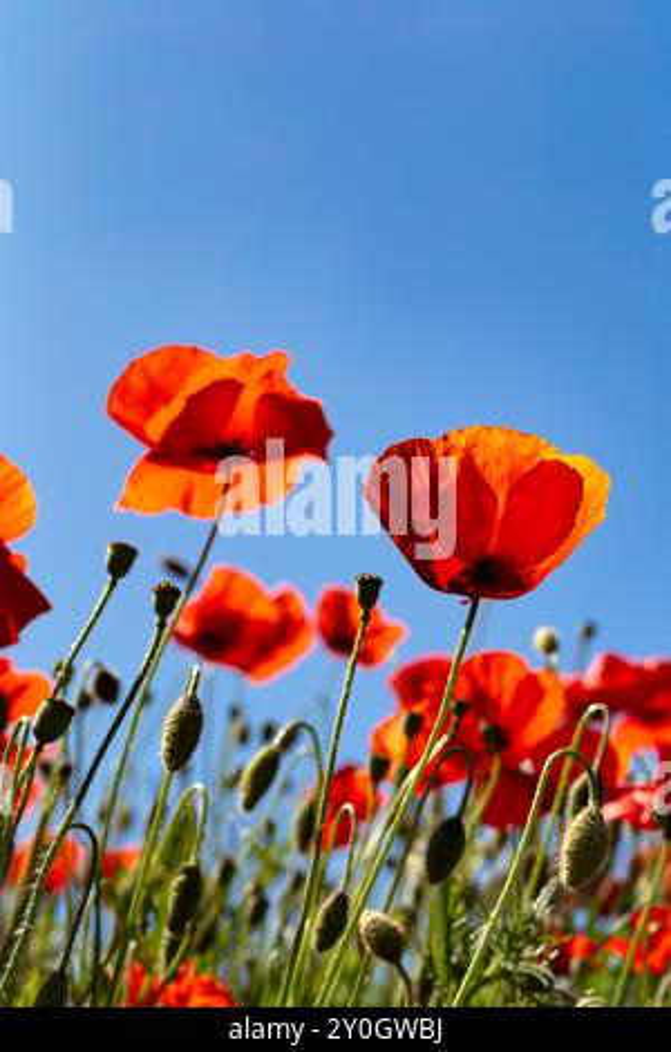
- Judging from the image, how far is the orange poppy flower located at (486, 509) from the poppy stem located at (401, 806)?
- 9.6 centimetres
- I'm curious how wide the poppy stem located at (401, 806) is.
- 0.3 centimetres
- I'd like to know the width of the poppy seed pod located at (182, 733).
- 1.0 centimetres
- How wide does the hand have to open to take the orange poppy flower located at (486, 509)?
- 6.8 centimetres
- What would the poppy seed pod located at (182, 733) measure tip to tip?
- 2.3 centimetres
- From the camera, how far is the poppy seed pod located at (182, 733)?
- 57.0 centimetres
